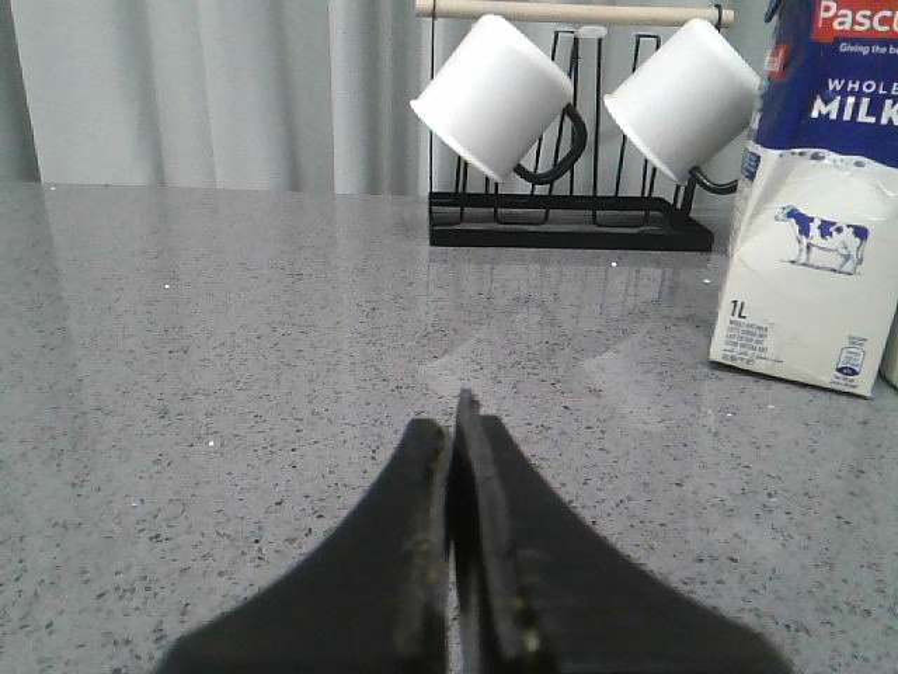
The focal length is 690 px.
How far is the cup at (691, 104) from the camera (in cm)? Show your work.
Physical size: about 8.2 cm
Edge pixels: (650, 59), (726, 143)
Apparent size = sqrt((726 - 650)^2 + (143 - 59)^2) = 113 px
Distance from the camera = focal length * physical size / apparent size = 690 * 8.2 / 113 = 50.1 cm
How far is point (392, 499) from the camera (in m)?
0.085
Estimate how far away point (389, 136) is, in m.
0.697
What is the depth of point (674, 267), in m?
0.512
